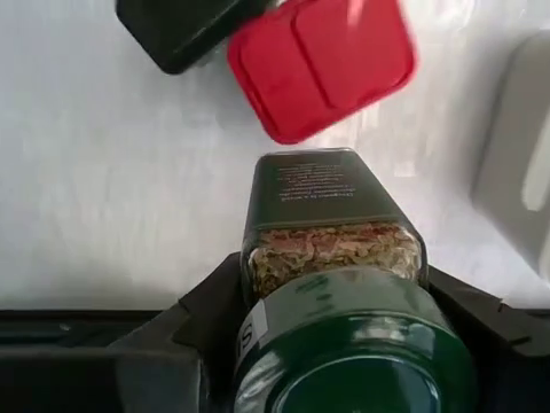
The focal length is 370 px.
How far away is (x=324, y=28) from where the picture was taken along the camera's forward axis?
127mm

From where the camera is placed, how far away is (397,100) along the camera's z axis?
22.0cm

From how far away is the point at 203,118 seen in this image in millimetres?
216

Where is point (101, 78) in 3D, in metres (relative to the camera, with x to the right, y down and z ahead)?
(-0.094, -0.069, 0.204)

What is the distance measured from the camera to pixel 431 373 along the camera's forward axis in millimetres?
61

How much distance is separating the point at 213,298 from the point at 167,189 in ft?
0.539

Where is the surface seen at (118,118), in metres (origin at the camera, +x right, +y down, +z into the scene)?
(-0.088, -0.049, 0.212)

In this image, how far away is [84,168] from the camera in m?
0.221

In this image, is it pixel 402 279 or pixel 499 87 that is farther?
pixel 499 87

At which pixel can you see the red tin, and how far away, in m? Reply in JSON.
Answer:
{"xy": [321, 63], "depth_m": 0.131}

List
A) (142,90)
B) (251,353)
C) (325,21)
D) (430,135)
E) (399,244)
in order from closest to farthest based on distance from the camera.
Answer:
(251,353) < (399,244) < (325,21) < (142,90) < (430,135)

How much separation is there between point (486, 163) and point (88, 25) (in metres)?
0.246

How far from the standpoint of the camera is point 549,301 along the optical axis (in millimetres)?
288

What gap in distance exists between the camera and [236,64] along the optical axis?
0.131m

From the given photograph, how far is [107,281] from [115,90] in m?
0.124

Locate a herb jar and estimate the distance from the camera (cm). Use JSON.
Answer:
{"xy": [331, 248], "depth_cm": 8.4}

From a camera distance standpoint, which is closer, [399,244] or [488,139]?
[399,244]

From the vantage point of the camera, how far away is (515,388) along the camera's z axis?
0.058m
